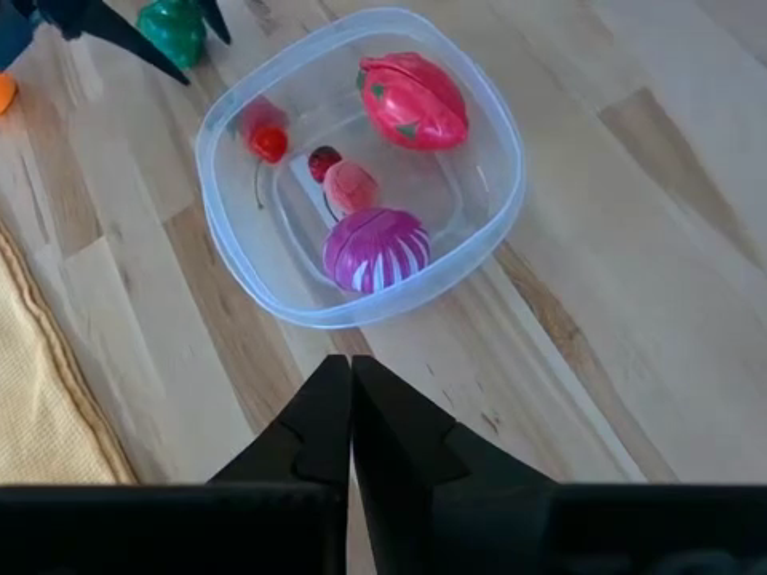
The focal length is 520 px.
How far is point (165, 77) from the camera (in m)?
0.35
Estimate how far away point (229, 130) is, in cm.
33.1
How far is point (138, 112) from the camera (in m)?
0.36
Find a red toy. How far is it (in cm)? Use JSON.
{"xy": [416, 98], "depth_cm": 27.1}
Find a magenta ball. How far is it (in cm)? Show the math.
Position in the image: (377, 253)
Endpoints: (324, 270), (423, 227)
Size in pixels = √((423 - 324)² + (270 - 227)²) = 108 px
Physical size ≈ 5.6 cm
Depth = focal length · physical size / size in pixels = 520 · 5.6 / 108 = 27.0 cm
